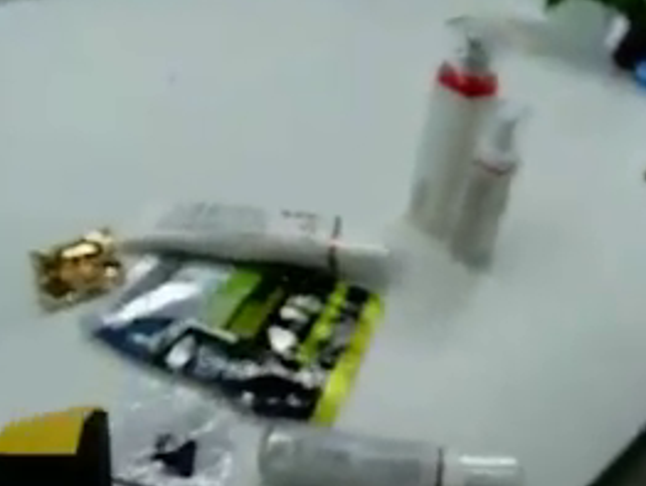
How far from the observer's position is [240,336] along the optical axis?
0.995ft

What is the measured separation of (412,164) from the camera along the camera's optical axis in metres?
0.501

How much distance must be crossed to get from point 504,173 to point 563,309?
4.35 inches

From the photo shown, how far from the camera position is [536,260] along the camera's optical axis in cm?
39.5

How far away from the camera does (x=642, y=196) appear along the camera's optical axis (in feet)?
1.641

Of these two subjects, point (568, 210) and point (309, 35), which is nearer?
point (568, 210)

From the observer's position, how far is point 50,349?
281 millimetres

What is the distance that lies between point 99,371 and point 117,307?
0.162 feet

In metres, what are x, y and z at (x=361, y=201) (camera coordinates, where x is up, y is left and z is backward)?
(0.035, -0.032, -0.439)

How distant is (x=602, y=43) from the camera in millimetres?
966

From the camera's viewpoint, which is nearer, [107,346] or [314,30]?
[107,346]

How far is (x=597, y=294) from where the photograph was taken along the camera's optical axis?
36.7 cm

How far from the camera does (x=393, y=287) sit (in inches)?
14.13

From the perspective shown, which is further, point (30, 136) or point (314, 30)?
point (314, 30)

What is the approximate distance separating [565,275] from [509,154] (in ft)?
0.397

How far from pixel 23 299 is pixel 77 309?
0.043 meters

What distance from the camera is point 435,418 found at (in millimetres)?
275

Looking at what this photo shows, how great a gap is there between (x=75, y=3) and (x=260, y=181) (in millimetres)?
744

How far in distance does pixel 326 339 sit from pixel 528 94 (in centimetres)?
56.8

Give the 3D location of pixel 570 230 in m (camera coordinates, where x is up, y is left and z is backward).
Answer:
(0.008, -0.222, -0.434)

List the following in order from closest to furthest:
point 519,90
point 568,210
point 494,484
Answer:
point 494,484 → point 568,210 → point 519,90

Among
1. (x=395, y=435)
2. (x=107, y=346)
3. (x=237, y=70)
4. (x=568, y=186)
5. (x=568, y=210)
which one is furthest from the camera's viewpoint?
(x=237, y=70)

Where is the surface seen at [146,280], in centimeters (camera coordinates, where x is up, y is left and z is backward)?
(-2.6, 11.8, -33.6)
